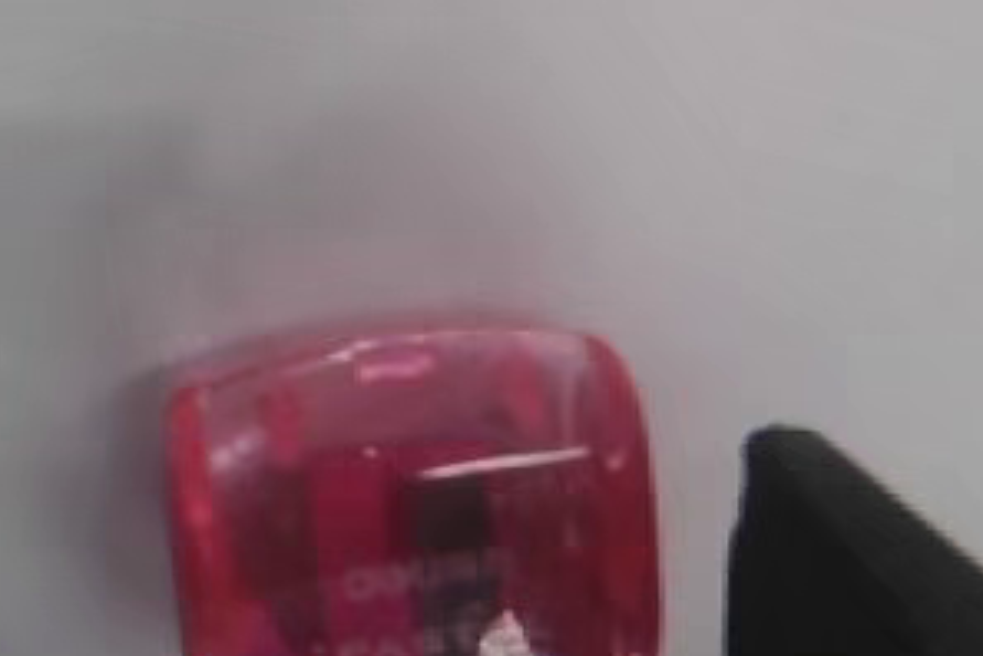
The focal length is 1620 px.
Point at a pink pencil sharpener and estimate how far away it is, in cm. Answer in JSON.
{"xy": [408, 508], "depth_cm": 11.6}
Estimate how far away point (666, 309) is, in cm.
13.3
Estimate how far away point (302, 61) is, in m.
0.125
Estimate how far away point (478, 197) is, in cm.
12.9
